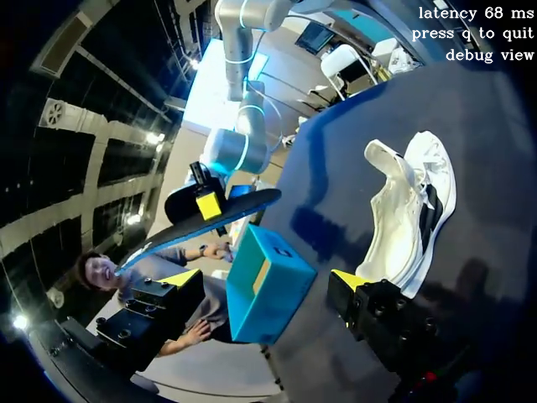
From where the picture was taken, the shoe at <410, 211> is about 16.1 cm away.
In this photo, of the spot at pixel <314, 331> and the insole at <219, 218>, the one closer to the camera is the insole at <219, 218>.
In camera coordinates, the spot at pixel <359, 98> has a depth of 50.4 cm.
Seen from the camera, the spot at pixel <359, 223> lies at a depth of 37.2 cm.
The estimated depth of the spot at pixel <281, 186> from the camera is 98.0 cm.
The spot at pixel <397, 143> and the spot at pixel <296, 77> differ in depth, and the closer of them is the spot at pixel <397, 143>.
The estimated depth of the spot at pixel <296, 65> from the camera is 190.0 cm.
